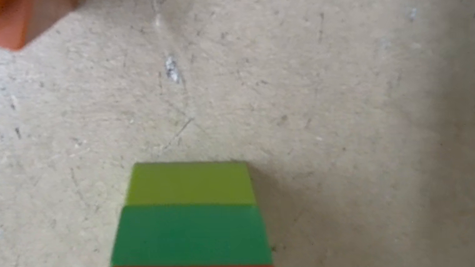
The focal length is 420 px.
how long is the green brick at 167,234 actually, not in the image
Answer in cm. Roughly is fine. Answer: around 3 centimetres
